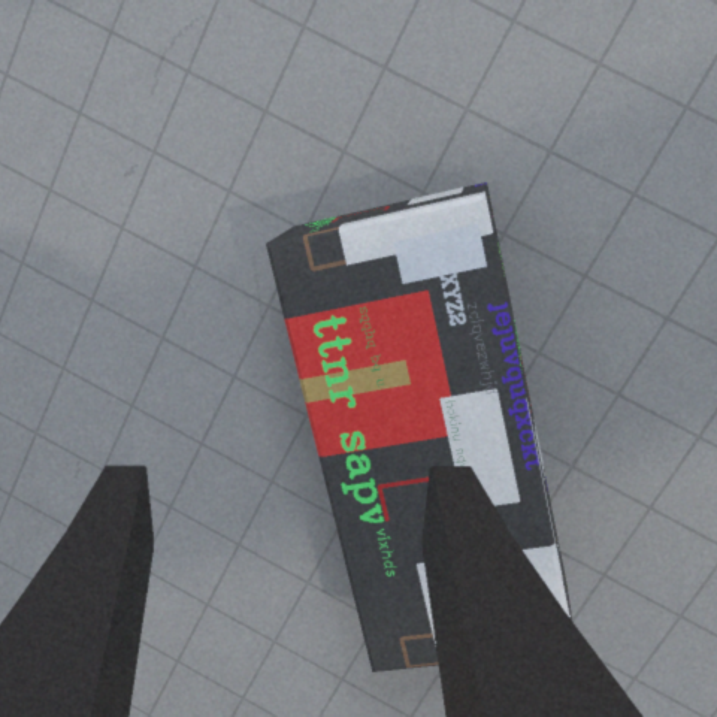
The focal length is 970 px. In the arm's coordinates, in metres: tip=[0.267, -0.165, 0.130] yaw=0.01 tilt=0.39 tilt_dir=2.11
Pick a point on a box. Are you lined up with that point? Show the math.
Box: at (411, 395)
Where the gripper would land: (340, 403)
Gap right in the image ≈ 0.012 m
Gap up in the image ≈ 0.002 m
Image right, in the arm's axes = (cos(yaw), sin(yaw)) = (cos(0.01), sin(0.01)) = (1.000, 0.010)
Image up, in the arm's axes = (-sin(yaw), cos(yaw)) = (-0.010, 1.000)
Move = gap right × image right + gap up × image up = 0.012 × (1.000, 0.010) + 0.002 × (-0.010, 1.000) = (0.012, 0.002) m
Target = tip + move = (0.267, -0.165) + (0.012, 0.002) = (0.279, -0.163) m
Distance to move = √(0.012² + 0.002²) = 0.012 m
Lined up (within 0.02 m)? 0.012 < 0.02, so yes
